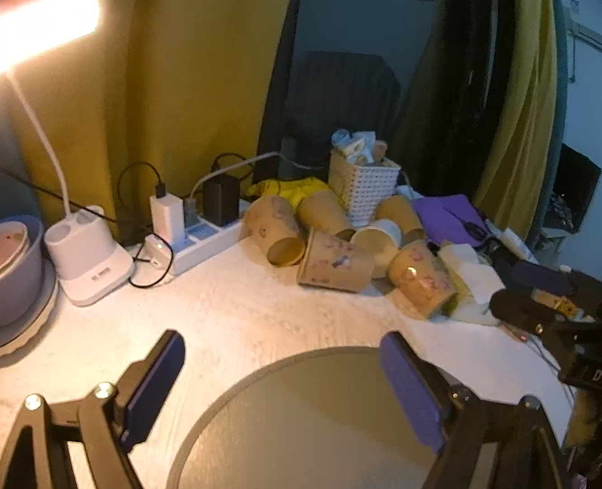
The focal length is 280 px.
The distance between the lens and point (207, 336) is 26.1 cm.
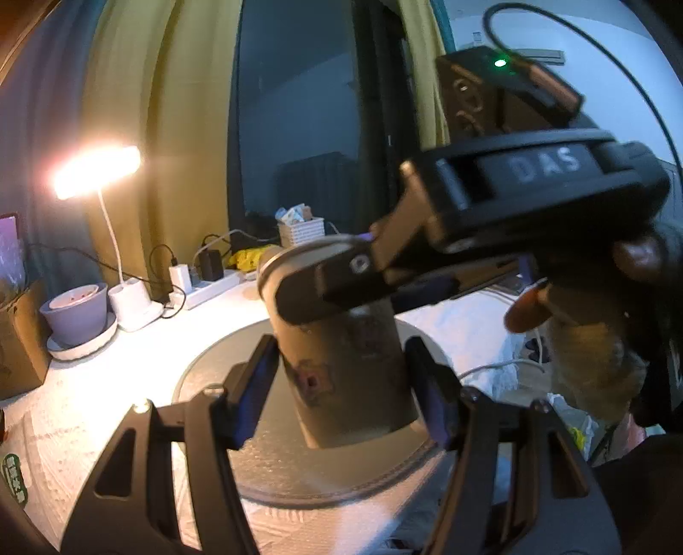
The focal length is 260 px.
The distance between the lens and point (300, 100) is 80.8 cm.
